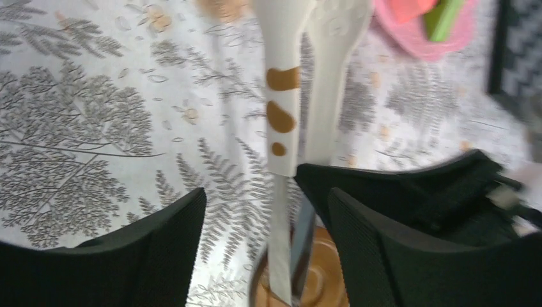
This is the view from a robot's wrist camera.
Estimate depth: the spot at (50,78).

~15.8 cm

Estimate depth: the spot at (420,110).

~33.9 cm

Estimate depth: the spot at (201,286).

~20.3 cm

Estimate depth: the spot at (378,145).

~30.1 cm

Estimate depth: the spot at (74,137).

~16.4 cm

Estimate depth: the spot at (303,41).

~24.9 cm

